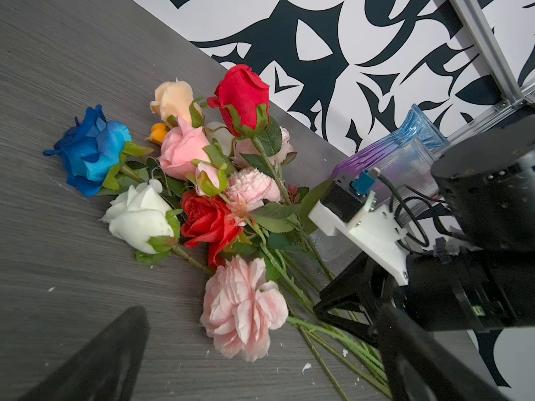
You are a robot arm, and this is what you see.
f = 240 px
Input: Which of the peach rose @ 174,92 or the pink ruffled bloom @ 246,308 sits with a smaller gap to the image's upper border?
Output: the peach rose
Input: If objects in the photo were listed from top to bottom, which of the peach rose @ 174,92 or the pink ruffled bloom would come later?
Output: the pink ruffled bloom
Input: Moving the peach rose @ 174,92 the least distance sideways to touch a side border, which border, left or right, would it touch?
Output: left
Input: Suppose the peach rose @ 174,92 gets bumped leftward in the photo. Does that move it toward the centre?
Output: no
